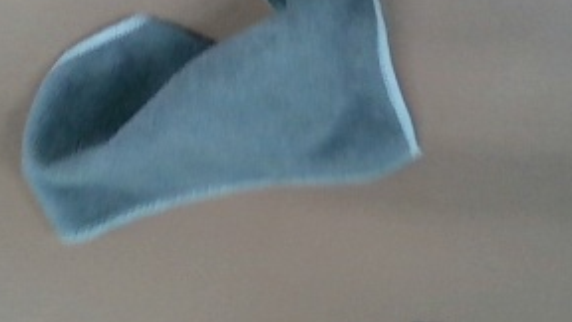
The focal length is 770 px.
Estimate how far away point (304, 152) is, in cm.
38.5
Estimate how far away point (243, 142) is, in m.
0.369
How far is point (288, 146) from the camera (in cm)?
37.7
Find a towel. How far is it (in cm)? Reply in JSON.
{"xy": [153, 116], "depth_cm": 36.5}
